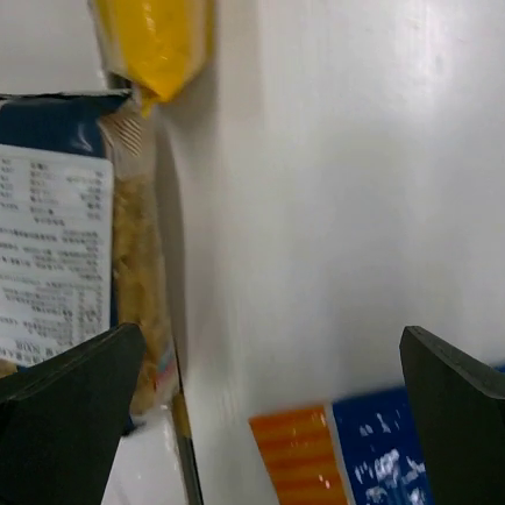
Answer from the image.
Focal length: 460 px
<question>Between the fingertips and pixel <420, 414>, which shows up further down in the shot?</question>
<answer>pixel <420, 414></answer>
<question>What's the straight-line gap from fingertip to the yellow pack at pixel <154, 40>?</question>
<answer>0.129 metres</answer>
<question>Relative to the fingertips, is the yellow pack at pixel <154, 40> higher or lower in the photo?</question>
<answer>higher</answer>
